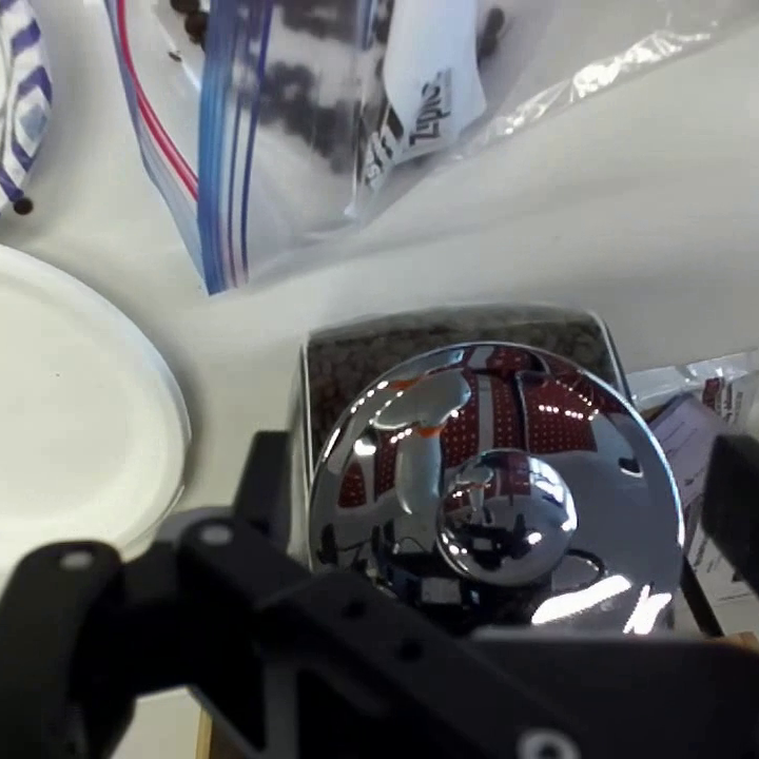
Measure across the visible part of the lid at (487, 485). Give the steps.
Real size ≈ 12.5 cm
Edge pixels: (314, 484), (675, 488)
Size in the image = sqrt((675 - 314)^2 + (488 - 484)^2) = 361 px
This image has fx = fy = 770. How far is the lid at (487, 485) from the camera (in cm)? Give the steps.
Depth = focal length * real size / size in the image = 770 * 12.5 / 361 = 26.7 cm
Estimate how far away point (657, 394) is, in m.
0.422
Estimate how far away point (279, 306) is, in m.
0.388
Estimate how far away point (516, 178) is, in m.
0.353
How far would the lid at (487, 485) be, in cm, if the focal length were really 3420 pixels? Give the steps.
Depth = focal length * real size / size in the image = 3420 * 12.5 / 361 = 118.4 cm
